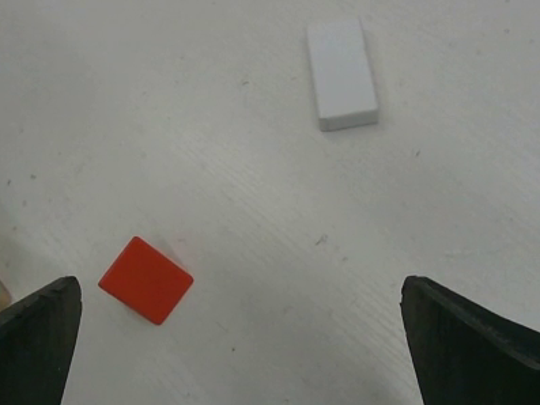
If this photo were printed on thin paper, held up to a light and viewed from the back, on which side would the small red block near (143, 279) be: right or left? right
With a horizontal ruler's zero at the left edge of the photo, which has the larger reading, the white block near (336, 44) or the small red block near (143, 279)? the white block
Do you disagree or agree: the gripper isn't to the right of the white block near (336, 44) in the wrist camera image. agree
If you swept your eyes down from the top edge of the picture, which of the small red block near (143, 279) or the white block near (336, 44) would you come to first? the white block
